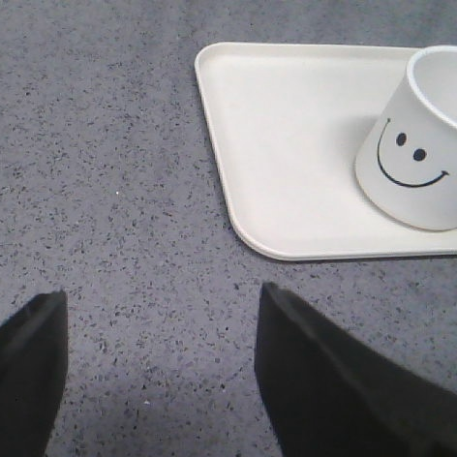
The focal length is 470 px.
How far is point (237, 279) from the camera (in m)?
0.287
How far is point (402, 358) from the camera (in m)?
0.269
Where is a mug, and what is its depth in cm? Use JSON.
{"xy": [412, 165], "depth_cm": 29.3}
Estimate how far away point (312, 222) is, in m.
0.319
